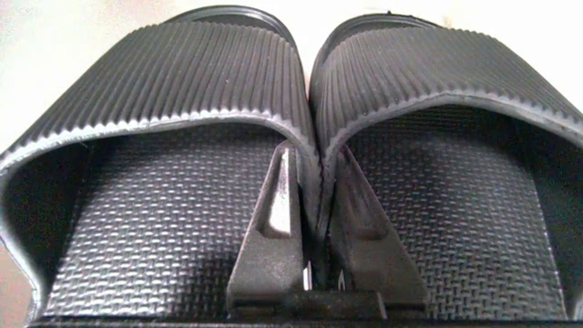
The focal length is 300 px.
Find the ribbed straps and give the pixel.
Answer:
[200,73]

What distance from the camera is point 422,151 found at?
0.151m
